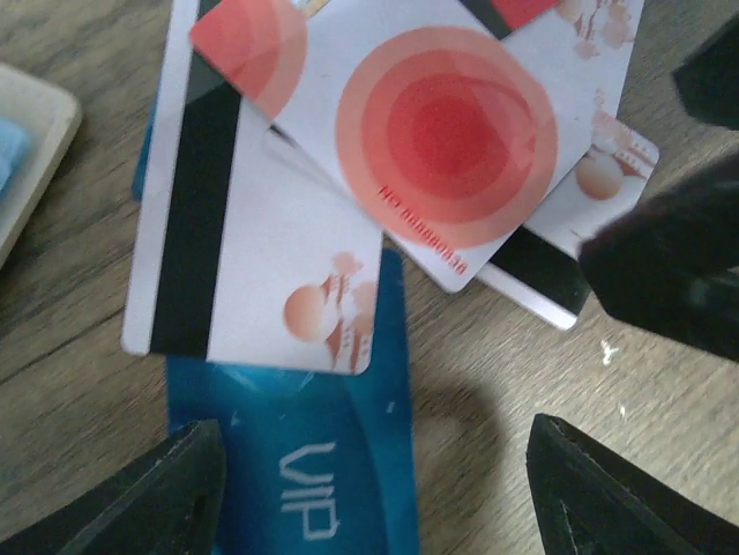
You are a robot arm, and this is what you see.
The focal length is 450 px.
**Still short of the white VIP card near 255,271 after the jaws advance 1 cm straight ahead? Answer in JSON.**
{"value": true}

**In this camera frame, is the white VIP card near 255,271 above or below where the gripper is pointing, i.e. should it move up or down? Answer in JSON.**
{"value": "up"}

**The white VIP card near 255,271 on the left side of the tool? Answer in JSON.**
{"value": true}

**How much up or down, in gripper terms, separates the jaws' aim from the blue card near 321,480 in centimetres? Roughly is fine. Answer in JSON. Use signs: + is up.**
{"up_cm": -1}

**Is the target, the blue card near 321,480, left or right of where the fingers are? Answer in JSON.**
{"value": "left"}

